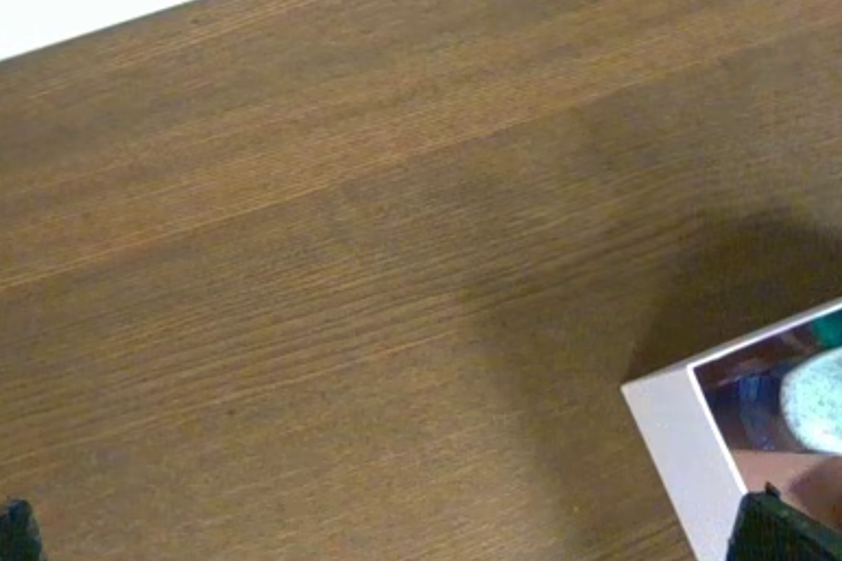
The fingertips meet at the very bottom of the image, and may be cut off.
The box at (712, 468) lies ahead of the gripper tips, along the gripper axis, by 17 cm.
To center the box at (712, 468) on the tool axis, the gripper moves 14 cm to the right and 13 cm down.
